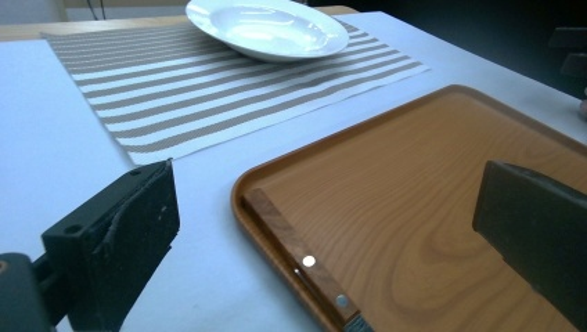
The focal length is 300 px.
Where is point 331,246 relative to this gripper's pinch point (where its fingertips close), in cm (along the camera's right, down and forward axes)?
(1.4, 4.9, 8.0)

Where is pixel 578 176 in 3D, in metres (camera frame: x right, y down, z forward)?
(0.292, 0.010, 0.306)

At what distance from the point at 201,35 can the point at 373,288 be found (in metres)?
0.375

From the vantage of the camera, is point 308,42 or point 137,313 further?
point 308,42

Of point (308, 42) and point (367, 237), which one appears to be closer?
point (367, 237)

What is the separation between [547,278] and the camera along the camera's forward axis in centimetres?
7.0

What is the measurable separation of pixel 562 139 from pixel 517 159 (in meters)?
0.088

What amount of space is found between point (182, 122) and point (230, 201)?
109 millimetres

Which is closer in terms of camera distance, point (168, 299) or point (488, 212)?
point (488, 212)

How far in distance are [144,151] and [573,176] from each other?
0.407 metres

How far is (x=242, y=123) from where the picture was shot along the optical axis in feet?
0.900

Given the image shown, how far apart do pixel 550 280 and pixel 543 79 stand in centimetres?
61.2

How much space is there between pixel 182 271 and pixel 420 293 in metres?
0.139

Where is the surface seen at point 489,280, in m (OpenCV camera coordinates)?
(0.127, 0.074, 0.194)

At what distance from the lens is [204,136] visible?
25.2cm

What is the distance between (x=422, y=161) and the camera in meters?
0.276

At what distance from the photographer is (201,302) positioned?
155 millimetres

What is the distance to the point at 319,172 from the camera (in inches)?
9.42

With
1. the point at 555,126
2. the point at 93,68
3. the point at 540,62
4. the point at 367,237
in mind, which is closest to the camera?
the point at 367,237

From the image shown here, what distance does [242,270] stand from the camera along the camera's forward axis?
172 millimetres

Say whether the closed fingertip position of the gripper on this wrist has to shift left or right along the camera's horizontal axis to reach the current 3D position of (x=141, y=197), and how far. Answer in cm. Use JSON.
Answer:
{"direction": "left", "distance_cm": 4.6}

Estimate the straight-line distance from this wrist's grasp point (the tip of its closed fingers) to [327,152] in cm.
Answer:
14.8

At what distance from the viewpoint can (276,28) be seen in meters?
0.442

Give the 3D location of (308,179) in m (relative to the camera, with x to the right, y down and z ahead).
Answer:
(0.011, 0.010, 0.231)

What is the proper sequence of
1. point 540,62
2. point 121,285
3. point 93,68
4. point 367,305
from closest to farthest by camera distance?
point 121,285 → point 367,305 → point 93,68 → point 540,62

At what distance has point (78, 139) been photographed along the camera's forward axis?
0.732 ft

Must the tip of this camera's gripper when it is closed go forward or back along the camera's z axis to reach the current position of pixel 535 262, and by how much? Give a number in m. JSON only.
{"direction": "back", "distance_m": 0.039}
